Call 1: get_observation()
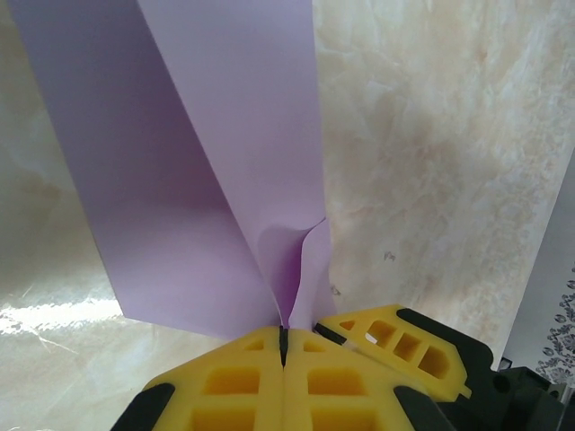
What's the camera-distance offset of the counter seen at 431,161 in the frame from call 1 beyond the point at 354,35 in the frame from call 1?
77 mm
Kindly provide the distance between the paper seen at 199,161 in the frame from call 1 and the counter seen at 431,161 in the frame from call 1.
171 mm
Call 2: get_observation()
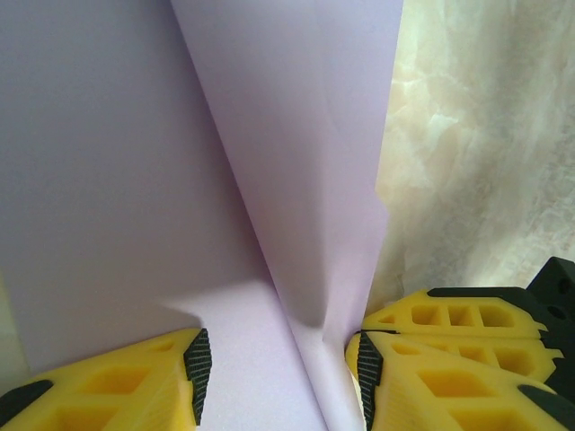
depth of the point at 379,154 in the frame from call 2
117 mm
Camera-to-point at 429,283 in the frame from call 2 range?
174 mm
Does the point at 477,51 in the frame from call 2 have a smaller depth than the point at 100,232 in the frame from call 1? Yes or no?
No
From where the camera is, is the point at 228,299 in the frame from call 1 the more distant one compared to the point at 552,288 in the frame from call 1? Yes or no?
No
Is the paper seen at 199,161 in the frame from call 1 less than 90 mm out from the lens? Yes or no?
No
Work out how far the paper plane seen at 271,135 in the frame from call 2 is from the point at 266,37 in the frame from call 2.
21 mm
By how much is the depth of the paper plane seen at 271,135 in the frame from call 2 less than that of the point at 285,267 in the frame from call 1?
78 mm
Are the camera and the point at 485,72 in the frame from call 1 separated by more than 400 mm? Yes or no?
No
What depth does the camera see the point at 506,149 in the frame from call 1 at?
320 mm
